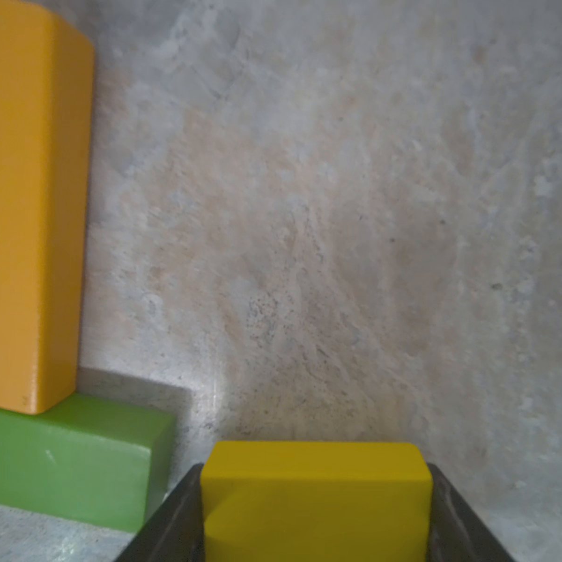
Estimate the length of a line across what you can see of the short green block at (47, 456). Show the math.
Real span ~ 3.0 cm
Edge pixels: (37, 512), (57, 404)
Span in pixels = sqrt((57 - 37)**2 + (512 - 404)**2) = 110 px
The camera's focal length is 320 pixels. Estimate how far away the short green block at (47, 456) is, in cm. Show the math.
Depth = focal length * real span / span in pixels = 320 * 3.0 / 110 = 8.7 cm
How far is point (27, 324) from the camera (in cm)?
8.1
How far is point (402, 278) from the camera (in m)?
0.091
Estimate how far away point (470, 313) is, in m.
0.092
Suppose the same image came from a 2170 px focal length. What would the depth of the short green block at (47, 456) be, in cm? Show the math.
Depth = focal length * real span / span in pixels = 2170 * 3.0 / 110 = 59.2 cm
